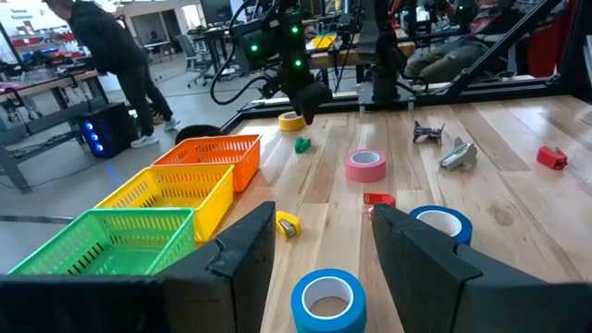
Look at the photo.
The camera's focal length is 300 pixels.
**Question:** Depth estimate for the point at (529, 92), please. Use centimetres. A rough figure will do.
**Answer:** 63

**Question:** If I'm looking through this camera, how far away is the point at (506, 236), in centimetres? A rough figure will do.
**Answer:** 31

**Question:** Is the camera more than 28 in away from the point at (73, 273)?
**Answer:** no

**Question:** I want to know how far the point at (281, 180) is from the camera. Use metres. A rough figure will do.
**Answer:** 0.48

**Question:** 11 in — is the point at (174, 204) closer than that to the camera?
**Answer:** no

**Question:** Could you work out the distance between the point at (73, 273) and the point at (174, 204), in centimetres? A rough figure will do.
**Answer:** 16

